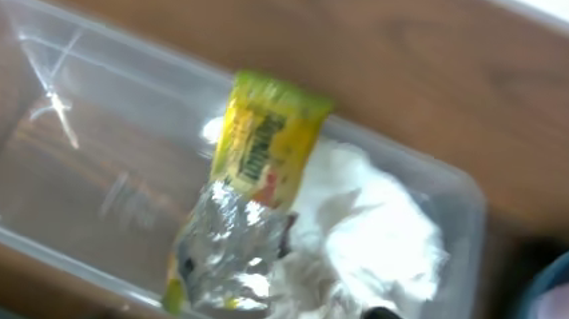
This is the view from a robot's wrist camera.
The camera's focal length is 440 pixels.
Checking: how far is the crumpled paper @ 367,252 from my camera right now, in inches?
About 10.7in from the camera.

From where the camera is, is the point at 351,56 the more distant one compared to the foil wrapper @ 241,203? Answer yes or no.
Yes.

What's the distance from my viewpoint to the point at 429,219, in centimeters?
Estimated at 27.3cm.

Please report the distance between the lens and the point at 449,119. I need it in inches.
About 15.9in from the camera.

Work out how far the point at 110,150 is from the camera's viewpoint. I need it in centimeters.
Its depth is about 31.5cm.

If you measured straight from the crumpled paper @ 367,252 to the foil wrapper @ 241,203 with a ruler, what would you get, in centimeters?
Estimated: 8.7cm.

